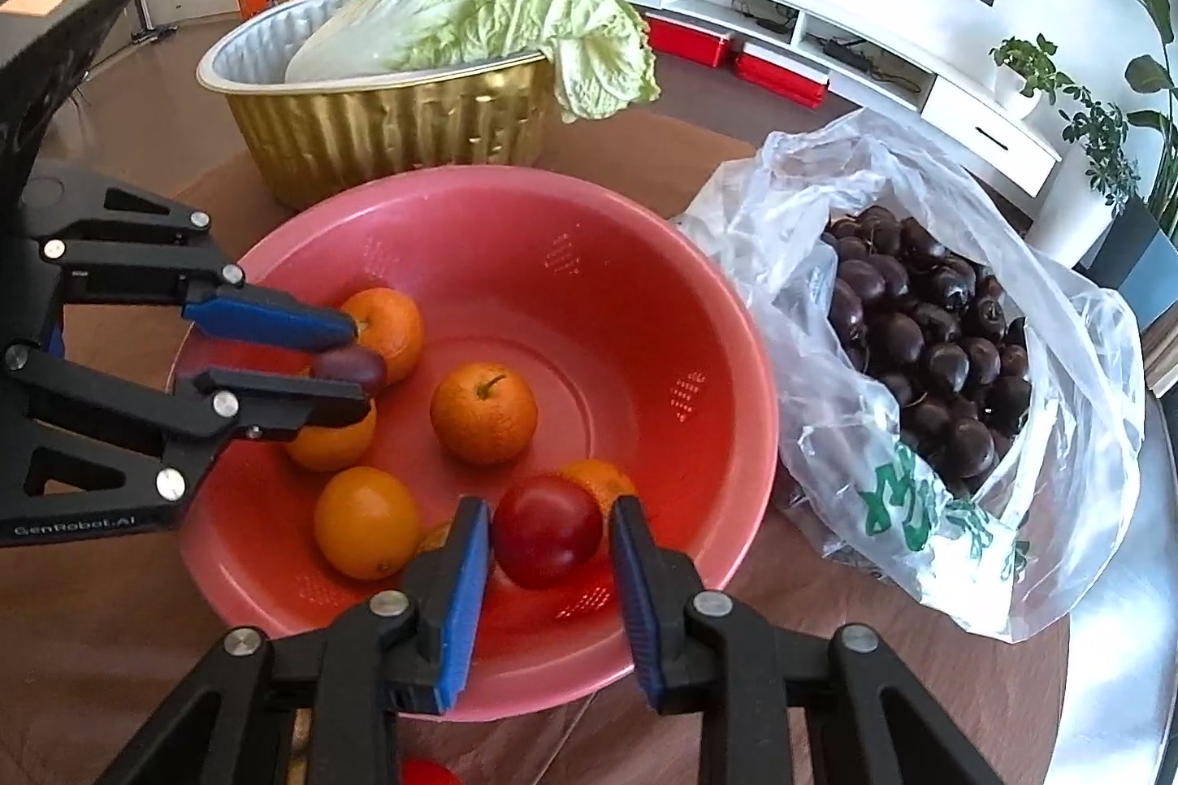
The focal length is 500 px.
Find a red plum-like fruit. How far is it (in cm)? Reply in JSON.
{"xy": [547, 531], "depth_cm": 12.3}
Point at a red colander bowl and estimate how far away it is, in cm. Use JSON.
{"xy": [628, 277], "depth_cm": 18.5}
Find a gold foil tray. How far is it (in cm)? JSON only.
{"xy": [384, 131], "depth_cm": 20.3}
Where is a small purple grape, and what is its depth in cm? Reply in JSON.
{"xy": [352, 368], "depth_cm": 15.2}
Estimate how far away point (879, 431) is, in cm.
12.3
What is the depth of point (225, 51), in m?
0.211
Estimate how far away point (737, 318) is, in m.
0.153
